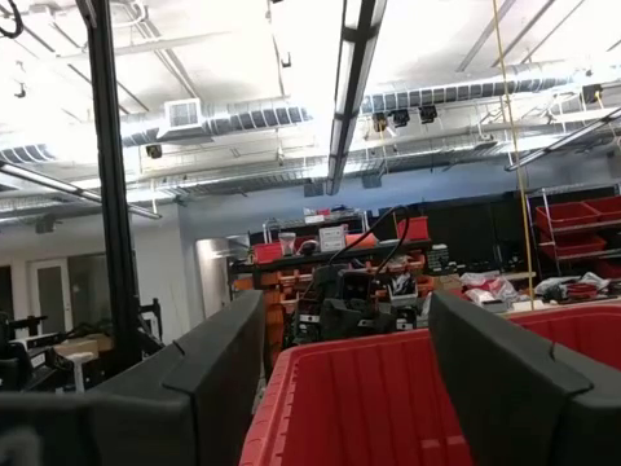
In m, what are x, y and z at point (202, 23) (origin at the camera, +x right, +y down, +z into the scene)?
(-0.738, -1.427, 2.839)

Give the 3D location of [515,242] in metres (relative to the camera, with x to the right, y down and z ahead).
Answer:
(2.147, 0.101, 4.392)

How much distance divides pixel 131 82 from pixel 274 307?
7.677ft

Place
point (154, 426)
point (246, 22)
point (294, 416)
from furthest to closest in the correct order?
point (246, 22), point (294, 416), point (154, 426)

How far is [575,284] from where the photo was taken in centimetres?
232.0

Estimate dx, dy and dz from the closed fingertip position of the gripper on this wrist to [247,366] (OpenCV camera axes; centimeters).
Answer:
(-2.2, 0.8, -2.4)

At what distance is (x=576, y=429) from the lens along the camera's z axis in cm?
5.6

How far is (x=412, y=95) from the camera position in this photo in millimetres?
3555

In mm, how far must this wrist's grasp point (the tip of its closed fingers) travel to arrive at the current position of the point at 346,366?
406

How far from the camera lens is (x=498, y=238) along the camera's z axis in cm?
442.8

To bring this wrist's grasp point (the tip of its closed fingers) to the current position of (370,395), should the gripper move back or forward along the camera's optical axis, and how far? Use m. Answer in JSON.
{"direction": "forward", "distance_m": 0.374}

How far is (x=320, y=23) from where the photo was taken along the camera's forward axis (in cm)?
300.2

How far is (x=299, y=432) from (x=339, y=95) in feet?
8.45

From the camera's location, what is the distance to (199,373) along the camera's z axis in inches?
2.47

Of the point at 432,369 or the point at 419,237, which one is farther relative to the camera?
the point at 419,237

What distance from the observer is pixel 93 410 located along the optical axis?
3.6 cm

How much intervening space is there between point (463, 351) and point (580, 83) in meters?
4.46

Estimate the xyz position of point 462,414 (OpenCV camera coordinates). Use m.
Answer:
(0.032, 0.038, 0.088)

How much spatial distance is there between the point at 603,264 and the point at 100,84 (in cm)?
422.5

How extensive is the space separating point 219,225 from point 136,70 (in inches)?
85.96

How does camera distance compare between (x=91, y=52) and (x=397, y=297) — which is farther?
(x=397, y=297)

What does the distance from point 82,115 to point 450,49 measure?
324.1 centimetres

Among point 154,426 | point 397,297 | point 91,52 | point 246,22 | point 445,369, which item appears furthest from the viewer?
point 246,22

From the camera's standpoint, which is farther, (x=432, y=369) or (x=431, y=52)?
(x=431, y=52)

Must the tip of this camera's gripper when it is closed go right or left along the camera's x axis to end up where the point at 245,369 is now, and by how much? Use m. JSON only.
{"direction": "left", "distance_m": 0.022}

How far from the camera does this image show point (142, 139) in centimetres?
362.8

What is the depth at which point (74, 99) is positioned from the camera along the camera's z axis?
11.303 ft
